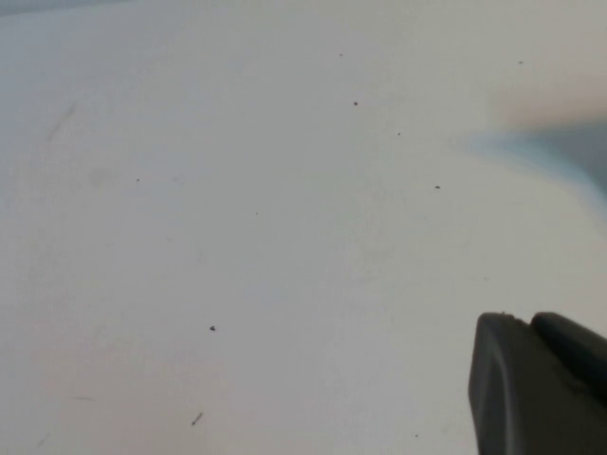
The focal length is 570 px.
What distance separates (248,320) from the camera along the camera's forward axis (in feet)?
0.930

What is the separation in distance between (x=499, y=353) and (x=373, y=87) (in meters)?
0.327

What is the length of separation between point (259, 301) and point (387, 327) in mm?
66

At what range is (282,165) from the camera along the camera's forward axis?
35.6cm

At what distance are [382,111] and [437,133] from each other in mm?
42

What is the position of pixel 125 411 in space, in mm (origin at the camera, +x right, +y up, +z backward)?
(-78, -79, -258)

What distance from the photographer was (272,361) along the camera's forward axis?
0.872 ft

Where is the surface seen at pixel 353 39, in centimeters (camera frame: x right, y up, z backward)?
(4.1, 15.1, -44.1)

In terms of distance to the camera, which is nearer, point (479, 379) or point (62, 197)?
point (479, 379)

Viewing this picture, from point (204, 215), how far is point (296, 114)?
103mm

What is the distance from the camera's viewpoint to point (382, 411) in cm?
24.0

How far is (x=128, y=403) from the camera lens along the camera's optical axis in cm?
26.1

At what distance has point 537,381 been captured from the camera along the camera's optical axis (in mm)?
85

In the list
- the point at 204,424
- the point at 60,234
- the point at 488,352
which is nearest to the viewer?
the point at 488,352

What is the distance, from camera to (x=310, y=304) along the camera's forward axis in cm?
28.5

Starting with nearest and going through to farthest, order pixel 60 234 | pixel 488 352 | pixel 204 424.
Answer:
pixel 488 352, pixel 204 424, pixel 60 234

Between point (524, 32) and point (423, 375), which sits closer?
point (423, 375)

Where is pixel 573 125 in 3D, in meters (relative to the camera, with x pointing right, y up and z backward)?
(0.164, 0.066, -0.346)

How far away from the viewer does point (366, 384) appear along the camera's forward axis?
0.821ft

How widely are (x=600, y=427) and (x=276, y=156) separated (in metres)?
0.303

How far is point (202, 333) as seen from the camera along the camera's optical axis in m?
0.283

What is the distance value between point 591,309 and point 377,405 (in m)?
0.105
